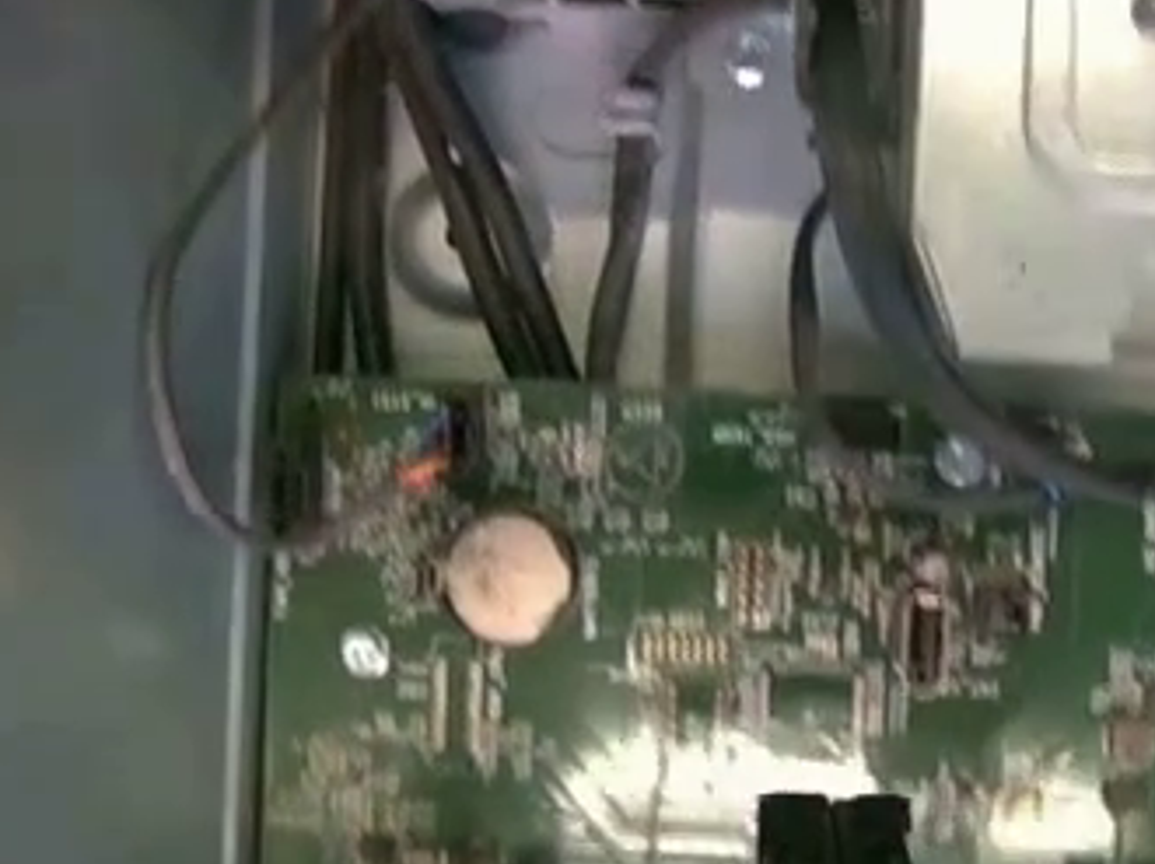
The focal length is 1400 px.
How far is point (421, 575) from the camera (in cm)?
22.3
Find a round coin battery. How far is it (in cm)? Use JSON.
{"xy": [505, 571], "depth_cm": 21.7}
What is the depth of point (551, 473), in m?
0.22
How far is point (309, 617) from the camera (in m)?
0.23
